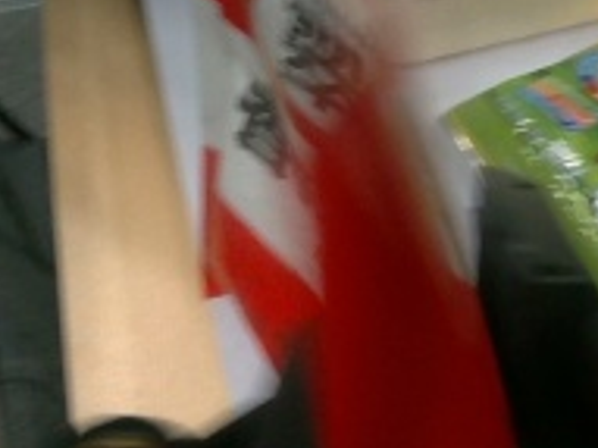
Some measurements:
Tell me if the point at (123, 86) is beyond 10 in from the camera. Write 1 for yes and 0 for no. 1
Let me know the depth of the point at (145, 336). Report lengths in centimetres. 28.2 cm.
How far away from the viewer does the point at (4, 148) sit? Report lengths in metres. 0.386 m.
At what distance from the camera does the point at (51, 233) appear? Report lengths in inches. 13.3 in.
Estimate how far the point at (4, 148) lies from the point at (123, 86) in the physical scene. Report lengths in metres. 0.084 m.
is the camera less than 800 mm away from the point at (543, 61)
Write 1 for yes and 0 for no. 1
